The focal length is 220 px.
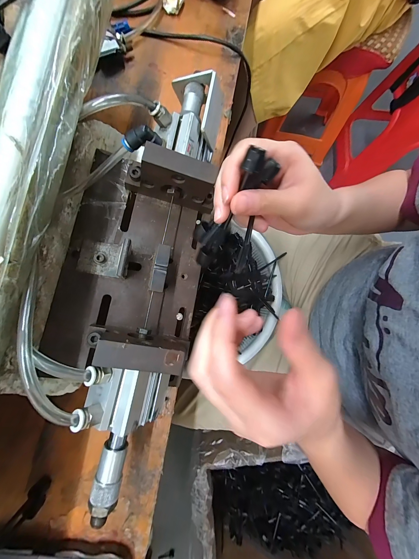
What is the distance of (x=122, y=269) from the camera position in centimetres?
19.5

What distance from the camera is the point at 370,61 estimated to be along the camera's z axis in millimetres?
635

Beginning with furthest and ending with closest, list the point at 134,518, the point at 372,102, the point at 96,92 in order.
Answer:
the point at 372,102 → the point at 96,92 → the point at 134,518

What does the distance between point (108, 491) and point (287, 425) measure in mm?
174

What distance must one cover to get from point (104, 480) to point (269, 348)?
0.333 m

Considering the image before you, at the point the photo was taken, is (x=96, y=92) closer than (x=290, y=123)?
Yes

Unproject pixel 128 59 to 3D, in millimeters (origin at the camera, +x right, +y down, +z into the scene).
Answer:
(-129, -349, 321)

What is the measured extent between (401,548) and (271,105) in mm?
818

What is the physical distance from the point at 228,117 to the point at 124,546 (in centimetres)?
55.0

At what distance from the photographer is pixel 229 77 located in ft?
1.065

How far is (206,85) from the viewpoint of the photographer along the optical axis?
9.58 inches

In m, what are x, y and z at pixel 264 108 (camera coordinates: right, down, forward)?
(0.152, -0.488, 0.597)

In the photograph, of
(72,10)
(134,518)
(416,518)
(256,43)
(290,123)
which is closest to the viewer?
(72,10)

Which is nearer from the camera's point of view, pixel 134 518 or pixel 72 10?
pixel 72 10

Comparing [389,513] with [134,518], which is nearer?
[389,513]

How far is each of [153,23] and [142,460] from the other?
2.064 feet

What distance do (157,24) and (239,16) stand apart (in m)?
0.137

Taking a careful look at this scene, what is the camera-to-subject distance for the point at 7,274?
0.146 metres

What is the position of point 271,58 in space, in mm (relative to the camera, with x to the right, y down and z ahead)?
(137, -500, 466)

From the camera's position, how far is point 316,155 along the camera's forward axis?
0.999 metres

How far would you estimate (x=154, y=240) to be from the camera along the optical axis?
25.5cm

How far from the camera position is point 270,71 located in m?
0.501

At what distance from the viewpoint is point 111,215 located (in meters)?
0.241
